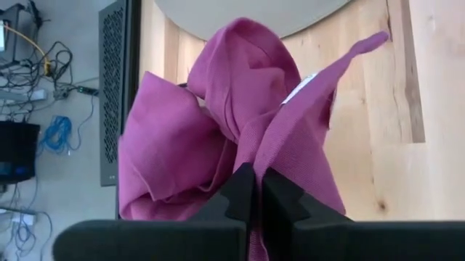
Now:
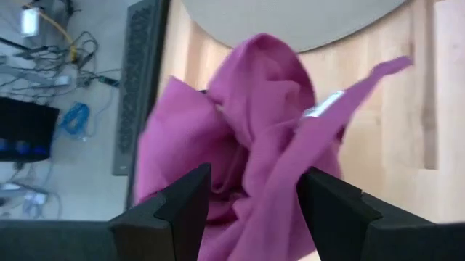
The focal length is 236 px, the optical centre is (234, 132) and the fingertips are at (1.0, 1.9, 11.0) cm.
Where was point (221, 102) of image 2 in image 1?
[202, 95]
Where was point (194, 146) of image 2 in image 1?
[177, 144]
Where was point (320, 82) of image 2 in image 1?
[301, 67]
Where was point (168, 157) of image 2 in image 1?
[148, 158]
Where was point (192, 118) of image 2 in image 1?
[173, 114]
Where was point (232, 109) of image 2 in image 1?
[214, 101]
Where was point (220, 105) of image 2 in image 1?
[202, 98]
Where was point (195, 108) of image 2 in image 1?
[175, 103]
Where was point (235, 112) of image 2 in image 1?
[217, 104]
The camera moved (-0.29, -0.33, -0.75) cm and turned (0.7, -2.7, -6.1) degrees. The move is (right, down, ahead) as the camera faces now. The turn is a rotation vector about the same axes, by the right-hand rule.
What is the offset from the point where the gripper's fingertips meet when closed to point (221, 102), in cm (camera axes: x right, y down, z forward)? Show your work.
In image 1: (202, 95)
Lens distortion: small
With the camera's turn undone = (202, 95) rotated by (-0.7, 2.7, 6.1) degrees = (217, 96)
Shift in y = 96 − 102 = -6 px, too small to triangulate
Estimated depth ≈ 13.6 cm
Right of the camera = (x − centre x) × depth / focal length = (221 − 234) × 13.6 / 236 = -0.7 cm
Down from the camera = (y − centre y) × depth / focal length = (102 − 132) × 13.6 / 236 = -1.7 cm
From the fingertips = (right, down, depth) − fingertips = (-0.7, -1.7, 13.6) − (1.0, 1.9, 11.0) = (-1.7, -3.6, 2.6) cm
Between the fingers? no
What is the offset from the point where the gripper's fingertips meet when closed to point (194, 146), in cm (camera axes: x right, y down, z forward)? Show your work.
In image 1: (177, 144)
Lens distortion: small
With the camera's turn undone = (177, 144) rotated by (-0.7, 2.7, 6.1) degrees = (188, 141)
Shift in x = 188 − 194 = -6 px, too small to triangulate
Estimated depth ≈ 13.9 cm
Right of the camera = (x − centre x) × depth / focal length = (194 − 234) × 13.9 / 236 = -2.4 cm
Down from the camera = (y − centre y) × depth / focal length = (146 − 132) × 13.9 / 236 = 0.8 cm
From the fingertips = (right, down, depth) − fingertips = (-2.4, 0.8, 13.9) − (1.0, 1.9, 11.0) = (-3.4, -1.1, 2.9) cm
Between the fingers? no
